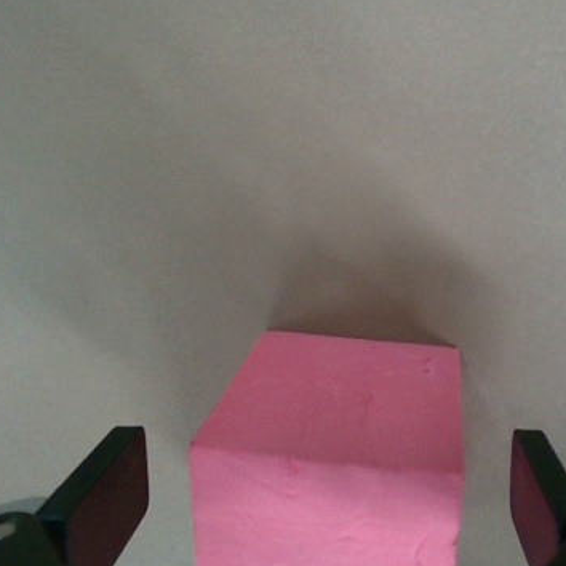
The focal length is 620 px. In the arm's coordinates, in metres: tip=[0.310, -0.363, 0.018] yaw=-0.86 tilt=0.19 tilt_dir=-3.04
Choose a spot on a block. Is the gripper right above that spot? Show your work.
Block: at (331, 480)
Going straight down, the gripper lands at: (329, 465)
Gap right in the picture ~ 0.006 m
Gap up in the picture ~ 0.017 m, ignoring height (the point only appears below the landing spot because of the viewpoint)
Picture right, in the arm's axes = (cos(yaw), sin(yaw)) = (cos(-0.86), sin(-0.86)) = (0.652, -0.758)
Picture up, in the arm's axes = (-sin(yaw), cos(yaw)) = (0.758, 0.652)
Move = gap right * picture right + gap up * picture up = 0.006 * (0.652, -0.758) + 0.017 * (0.758, 0.652) = (0.017, 0.007) m
Target = tip + move = (0.310, -0.363) + (0.017, 0.007) = (0.327, -0.356) m
Length of the move = sqrt(0.017**2 + 0.007**2) = 0.018 m
Lined up (within 0.02 m)? 0.018 < 0.02, so yes
